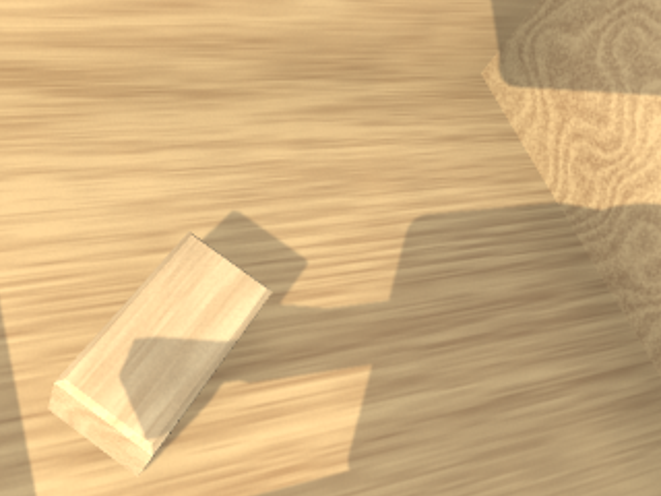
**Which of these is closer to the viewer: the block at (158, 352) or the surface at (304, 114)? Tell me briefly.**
The block at (158, 352) is closer.

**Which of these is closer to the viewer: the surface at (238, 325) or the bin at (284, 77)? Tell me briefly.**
The surface at (238, 325) is closer.

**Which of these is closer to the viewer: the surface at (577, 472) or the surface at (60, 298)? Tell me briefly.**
The surface at (60, 298) is closer.

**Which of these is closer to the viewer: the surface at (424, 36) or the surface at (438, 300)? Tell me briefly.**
The surface at (438, 300) is closer.

